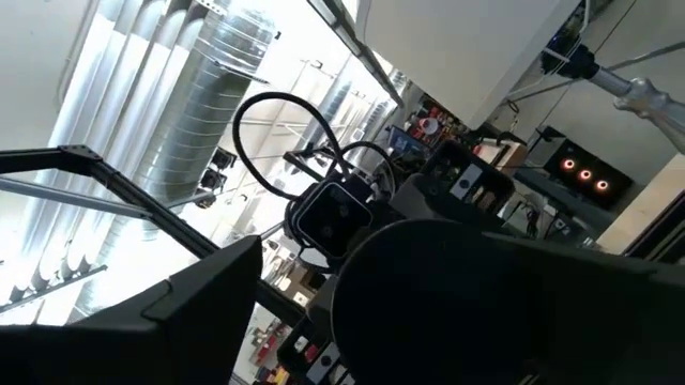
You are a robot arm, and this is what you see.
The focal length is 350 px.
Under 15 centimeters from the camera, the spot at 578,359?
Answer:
yep
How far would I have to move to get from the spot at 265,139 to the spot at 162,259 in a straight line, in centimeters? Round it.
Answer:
176 centimeters
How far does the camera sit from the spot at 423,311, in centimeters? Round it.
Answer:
8 centimeters
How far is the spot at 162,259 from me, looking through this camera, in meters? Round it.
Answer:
2.91 meters
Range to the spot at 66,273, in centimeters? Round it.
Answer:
220 centimeters
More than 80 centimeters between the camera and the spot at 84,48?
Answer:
yep
